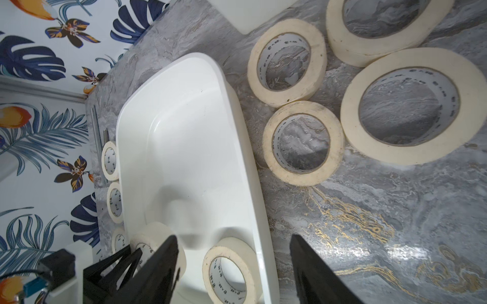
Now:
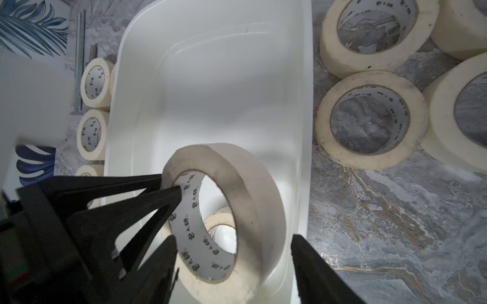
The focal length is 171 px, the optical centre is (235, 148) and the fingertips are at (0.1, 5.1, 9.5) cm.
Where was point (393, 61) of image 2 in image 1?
[304, 90]
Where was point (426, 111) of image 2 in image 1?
[339, 125]
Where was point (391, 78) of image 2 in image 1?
[306, 105]
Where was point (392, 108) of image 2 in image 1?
[321, 125]
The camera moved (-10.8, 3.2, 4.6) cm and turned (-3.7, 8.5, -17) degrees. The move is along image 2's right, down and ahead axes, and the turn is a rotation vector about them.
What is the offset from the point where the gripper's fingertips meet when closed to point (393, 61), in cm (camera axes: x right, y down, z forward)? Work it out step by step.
Same point in image 1: (304, 90)
Lens distortion: small
With the camera's turn undone = (304, 90) rotated by (3.7, -8.5, 17) degrees = (292, 100)
Parallax in x = 292 − 393 = -101 px
Pixels from centre = 292 − 235 = 57 px
Depth = (focal length × move right − pixels from centre × move ahead) ÷ parallax = (171 × (-10.8) − 57 × 4.6) ÷ (-101) = (-1846.8 − 262.2) ÷ (-101) = -2109 ÷ (-101) = 20.9 cm
Right of the camera ≈ 19.4 cm
Down from the camera ≈ -10.1 cm
Offset = (right, down, depth) − fingertips = (19.4, -10.1, 20.9) − (0.1, 5.1, 9.5) = (19.3, -15.2, 11.4) cm
Would closing now pinch that exact spot? no
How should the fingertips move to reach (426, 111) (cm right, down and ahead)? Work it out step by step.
Same point in image 1: (339, 125)
Lens distortion: small
With the camera's turn undone = (339, 125) rotated by (3.7, -8.5, 17) degrees = (311, 142)
Parallax in x = 311 − 426 = -115 px
Pixels from centre = 311 − 235 = 76 px
Depth = (focal length × move right − pixels from centre × move ahead) ÷ parallax = (171 × (-10.8) − 76 × 4.6) ÷ (-115) = (-1846.8 − 349.6) ÷ (-115) = -2196.4 ÷ (-115) = 19.1 cm
Right of the camera ≈ 21.4 cm
Down from the camera ≈ -3.9 cm
Offset = (right, down, depth) − fingertips = (21.4, -3.9, 19.1) − (0.1, 5.1, 9.5) = (21.3, -9.0, 9.6) cm
Would closing now pinch that exact spot? no
